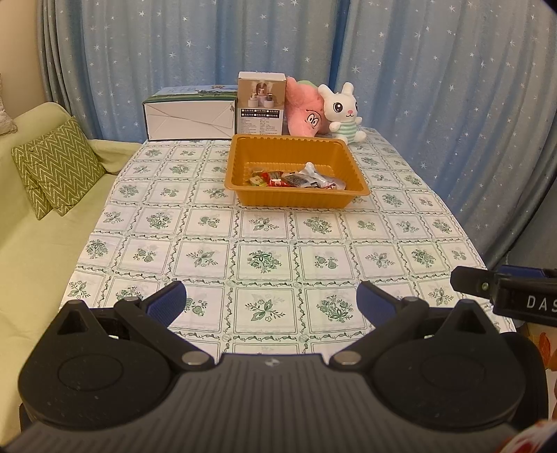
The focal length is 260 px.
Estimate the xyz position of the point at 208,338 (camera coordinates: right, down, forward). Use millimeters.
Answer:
(-83, 153, 308)

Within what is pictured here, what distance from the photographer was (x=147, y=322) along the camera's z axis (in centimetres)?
7.4

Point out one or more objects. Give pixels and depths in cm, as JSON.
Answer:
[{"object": "zigzag cushion", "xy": [57, 171], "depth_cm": 86.7}, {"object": "small product box", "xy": [261, 105], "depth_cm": 67.6}, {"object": "orange tray", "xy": [352, 164], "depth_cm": 53.3}, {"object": "white rabbit plush", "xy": [343, 112], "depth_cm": 67.1}, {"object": "white carton", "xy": [190, 118], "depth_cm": 66.7}, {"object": "pink plush", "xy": [305, 112], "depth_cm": 70.5}]

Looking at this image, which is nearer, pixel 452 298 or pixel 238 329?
pixel 238 329

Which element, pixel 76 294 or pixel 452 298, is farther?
pixel 452 298

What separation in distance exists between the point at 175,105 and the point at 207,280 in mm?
514

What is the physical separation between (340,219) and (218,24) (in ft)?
2.905

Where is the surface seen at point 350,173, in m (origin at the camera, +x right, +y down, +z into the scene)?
(0.169, -0.100, 0.535)

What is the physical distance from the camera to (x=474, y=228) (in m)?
1.053

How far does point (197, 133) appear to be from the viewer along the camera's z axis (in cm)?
69.8

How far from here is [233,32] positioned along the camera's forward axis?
810 millimetres

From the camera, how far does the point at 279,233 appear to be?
460 mm

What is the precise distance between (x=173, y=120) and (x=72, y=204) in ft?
2.389

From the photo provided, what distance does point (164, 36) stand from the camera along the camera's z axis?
0.802 m

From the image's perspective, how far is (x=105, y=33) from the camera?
2.633 ft

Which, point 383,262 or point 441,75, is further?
point 441,75

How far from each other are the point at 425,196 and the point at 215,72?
0.886 metres

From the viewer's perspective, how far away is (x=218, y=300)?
352mm
